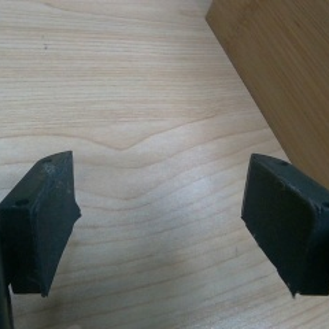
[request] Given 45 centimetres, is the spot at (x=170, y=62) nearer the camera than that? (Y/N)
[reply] Y
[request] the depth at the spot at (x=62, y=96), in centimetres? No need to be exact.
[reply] 14
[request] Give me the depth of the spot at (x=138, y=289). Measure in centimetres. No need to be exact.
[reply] 11
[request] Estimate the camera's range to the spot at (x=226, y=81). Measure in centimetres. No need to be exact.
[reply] 19
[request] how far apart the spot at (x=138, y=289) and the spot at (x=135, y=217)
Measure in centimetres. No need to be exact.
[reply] 3
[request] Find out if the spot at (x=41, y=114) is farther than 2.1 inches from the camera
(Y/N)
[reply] Y
